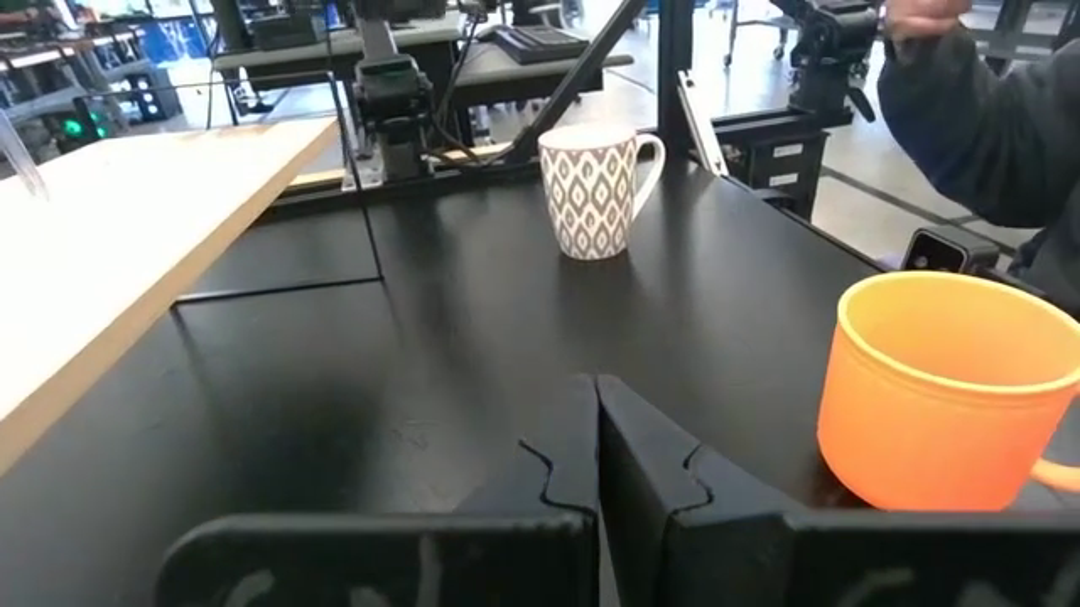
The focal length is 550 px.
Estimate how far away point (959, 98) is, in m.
0.516
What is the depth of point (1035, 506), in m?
0.255
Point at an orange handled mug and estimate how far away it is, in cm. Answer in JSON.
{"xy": [954, 356], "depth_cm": 26.1}
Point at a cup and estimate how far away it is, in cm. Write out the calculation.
Location: (598, 199)
Edge pixels: (599, 126), (613, 255)
Apparent size = √((613 - 599)² + (255 - 126)²) = 130 px
Physical size ≈ 11.3 cm
Depth = focal length × physical size / apparent size = 550 × 11.3 / 130 = 47.8 cm
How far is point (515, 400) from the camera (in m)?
0.350
